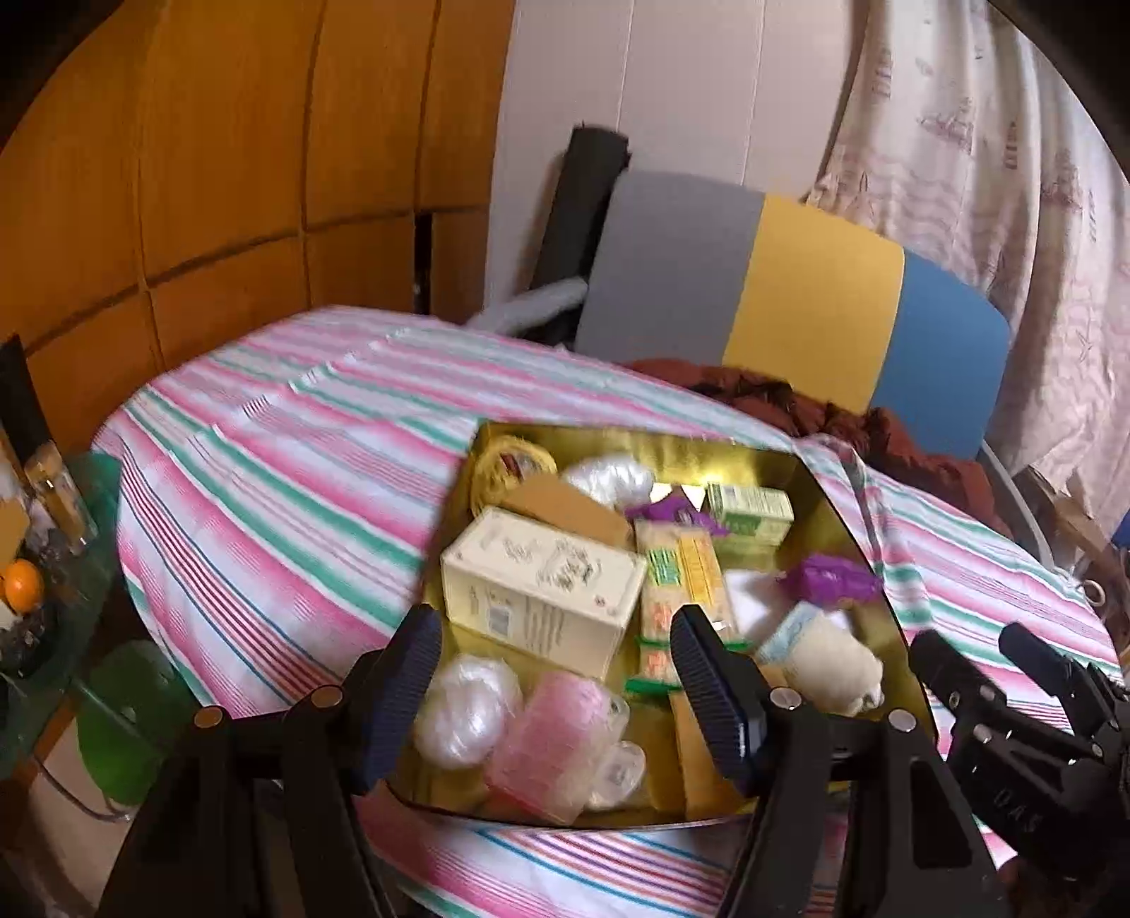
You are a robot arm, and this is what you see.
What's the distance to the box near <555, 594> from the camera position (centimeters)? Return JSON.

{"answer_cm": 20.0}

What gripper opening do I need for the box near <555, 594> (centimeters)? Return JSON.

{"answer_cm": 6.7}

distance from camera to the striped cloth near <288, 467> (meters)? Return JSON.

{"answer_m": 0.339}

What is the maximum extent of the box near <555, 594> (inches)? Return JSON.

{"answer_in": 3.8}

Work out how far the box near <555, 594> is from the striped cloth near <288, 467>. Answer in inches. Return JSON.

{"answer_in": 11.3}

